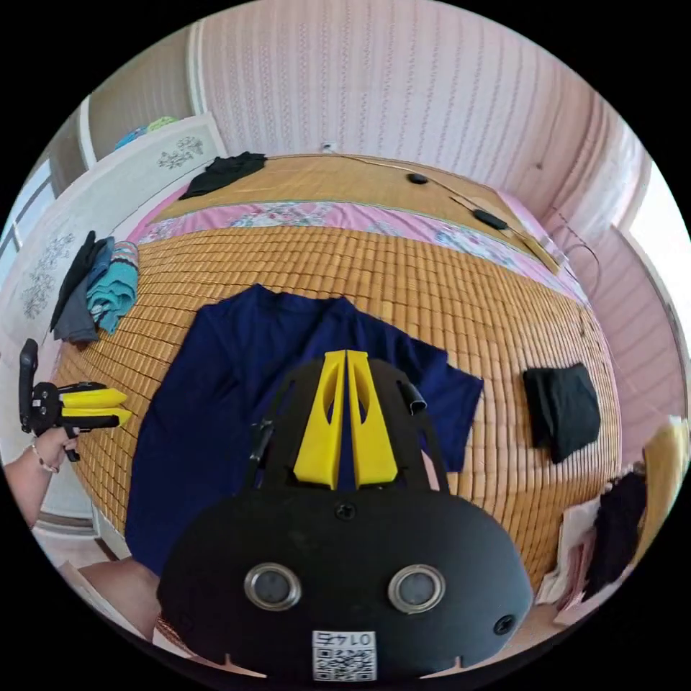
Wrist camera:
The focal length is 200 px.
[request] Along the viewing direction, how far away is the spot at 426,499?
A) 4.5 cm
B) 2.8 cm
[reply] A)
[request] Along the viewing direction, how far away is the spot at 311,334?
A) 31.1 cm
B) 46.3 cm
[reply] A)
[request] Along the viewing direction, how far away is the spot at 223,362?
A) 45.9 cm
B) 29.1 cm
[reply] B)
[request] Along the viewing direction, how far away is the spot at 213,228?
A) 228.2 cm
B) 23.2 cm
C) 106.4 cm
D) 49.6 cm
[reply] D)
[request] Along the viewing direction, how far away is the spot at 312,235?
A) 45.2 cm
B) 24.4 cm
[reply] A)
